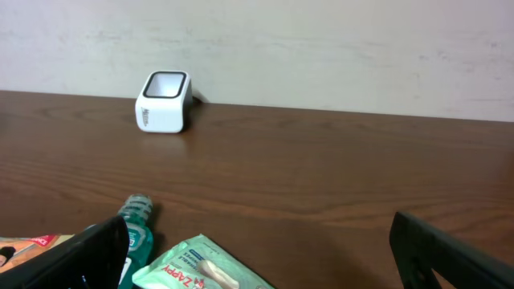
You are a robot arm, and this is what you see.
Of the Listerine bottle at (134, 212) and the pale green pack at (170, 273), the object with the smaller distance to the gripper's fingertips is the pale green pack.
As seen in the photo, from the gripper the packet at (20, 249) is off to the left.
